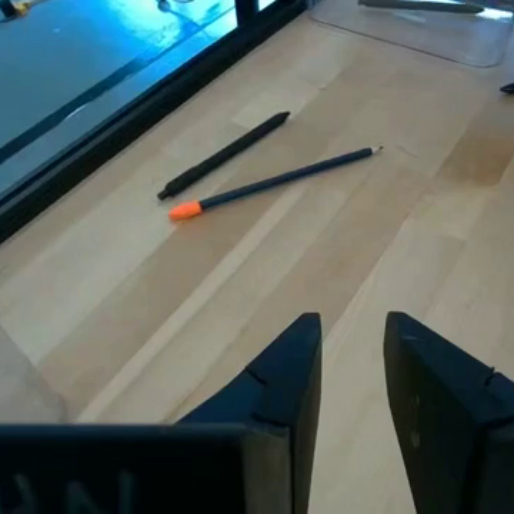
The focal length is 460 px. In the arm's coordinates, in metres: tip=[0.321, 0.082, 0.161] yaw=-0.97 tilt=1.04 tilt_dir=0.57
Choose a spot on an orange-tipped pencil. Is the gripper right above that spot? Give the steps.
Orange-tipped pencil: at (276, 182)
Where the gripper would land: (313, 503)
Gap right in the picture ≈ -0.031 m
Gap up in the picture ≈ 0.232 m
Picture right, in the arm's axes = (cos(yaw), sin(yaw)) = (cos(-0.97), sin(-0.97)) = (0.565, -0.825)
Picture up, in the arm's axes = (-sin(yaw), cos(yaw)) = (0.825, 0.565)
Move = gap right × picture right + gap up × picture up = -0.031 × (0.565, -0.825) + 0.232 × (0.825, 0.565) = (0.174, 0.157) m
Target = tip + move = (0.321, 0.082) + (0.174, 0.157) = (0.495, 0.239) m
Distance to move = √(0.174² + 0.157²) = 0.234 m
Lined up (within 0.02 m)? 0.234 ≥ 0.02, so no
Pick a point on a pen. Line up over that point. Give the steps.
Pen: at (223, 154)
Where the gripper would land: (313, 503)
Gap right in the picture ≈ -0.078 m
Gap up in the picture ≈ 0.263 m
Picture right, in the arm's axes = (cos(yaw), sin(yaw)) = (cos(-0.97), sin(-0.97)) = (0.565, -0.825)
Picture up, in the arm's axes = (-sin(yaw), cos(yaw)) = (0.825, 0.565)
Move = gap right × picture right + gap up × picture up = -0.078 × (0.565, -0.825) + 0.263 × (0.825, 0.565) = (0.173, 0.213) m
Target = tip + move = (0.321, 0.082) + (0.173, 0.213) = (0.494, 0.295) m
Distance to move = √(0.173² + 0.213²) = 0.274 m
Lined up to begin with (within 0.02 m)? 0.274 ≥ 0.02, so no
